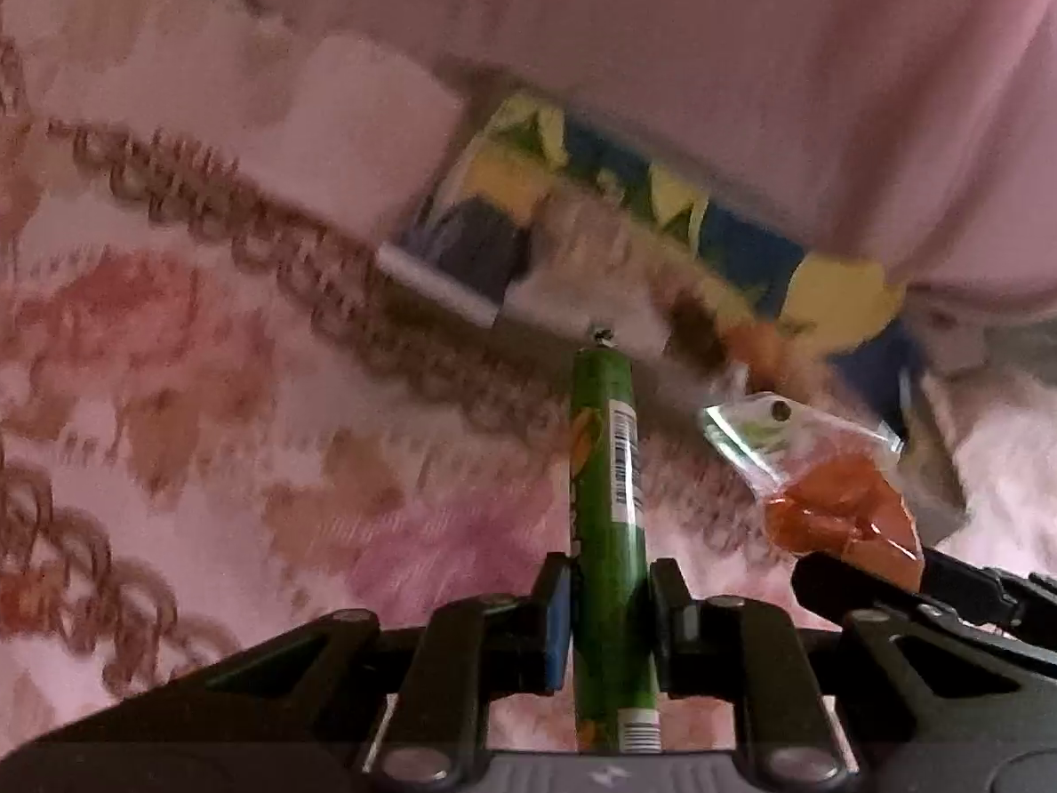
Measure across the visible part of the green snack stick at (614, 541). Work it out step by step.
Actual size ≈ 1.7 cm
Edge pixels: (571, 543), (644, 540)
Size in the image = √((644 - 571)² + (543 - 540)²) = 73 px
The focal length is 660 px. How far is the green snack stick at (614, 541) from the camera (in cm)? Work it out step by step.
Distance from the camera = focal length · actual size / size in the image = 660 · 1.7 / 73 = 15.4 cm
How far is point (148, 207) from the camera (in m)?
0.221
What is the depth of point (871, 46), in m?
0.454
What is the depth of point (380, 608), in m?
0.193
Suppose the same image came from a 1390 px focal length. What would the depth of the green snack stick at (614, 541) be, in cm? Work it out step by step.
Distance from the camera = focal length · actual size / size in the image = 1390 · 1.7 / 73 = 32.4 cm
